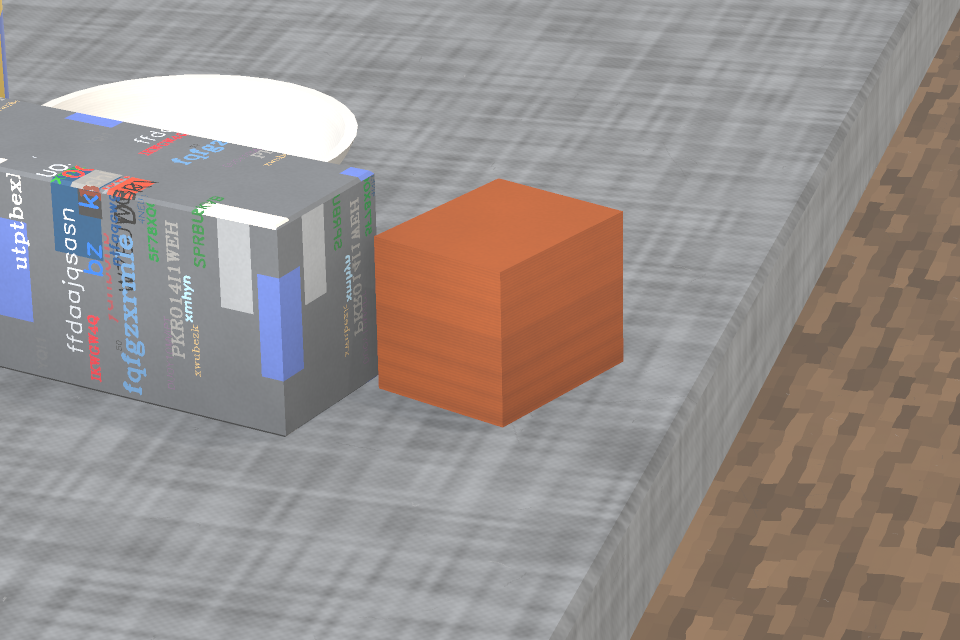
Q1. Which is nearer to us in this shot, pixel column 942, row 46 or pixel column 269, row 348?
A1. Pixel column 269, row 348

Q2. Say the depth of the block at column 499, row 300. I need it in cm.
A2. 73.2cm

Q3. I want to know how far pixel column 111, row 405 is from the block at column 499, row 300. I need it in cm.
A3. 9.0cm

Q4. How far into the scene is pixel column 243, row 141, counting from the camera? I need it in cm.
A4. 88.4cm

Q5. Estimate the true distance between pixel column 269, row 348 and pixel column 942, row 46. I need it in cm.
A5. 317.2cm

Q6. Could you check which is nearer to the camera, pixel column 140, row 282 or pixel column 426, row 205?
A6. Pixel column 140, row 282

